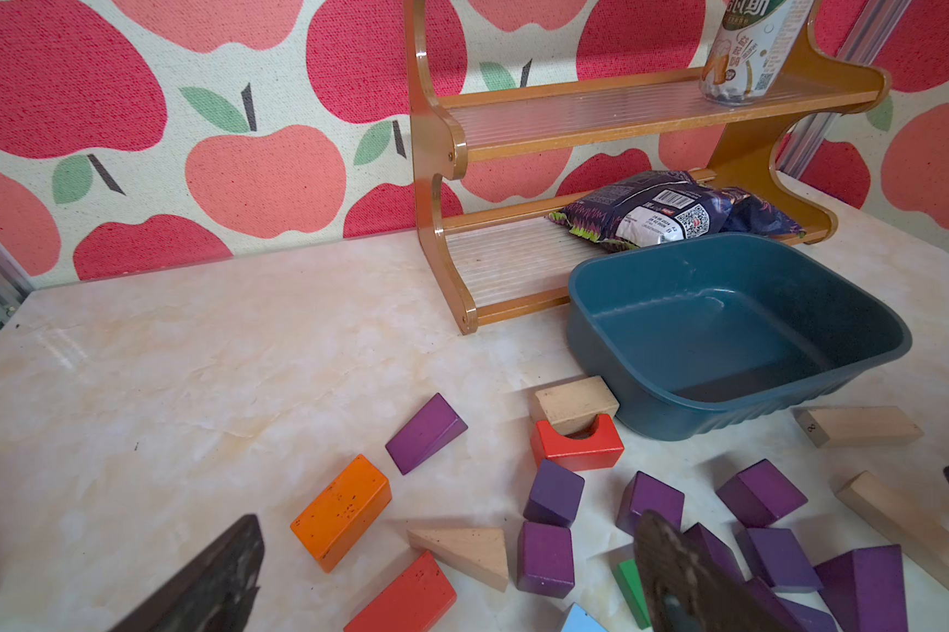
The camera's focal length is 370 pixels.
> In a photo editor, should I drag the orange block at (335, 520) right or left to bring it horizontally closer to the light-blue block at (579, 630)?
right
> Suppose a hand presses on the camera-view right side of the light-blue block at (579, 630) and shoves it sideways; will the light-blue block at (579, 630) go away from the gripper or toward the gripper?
toward the gripper
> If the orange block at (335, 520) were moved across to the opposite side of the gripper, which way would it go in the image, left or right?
right
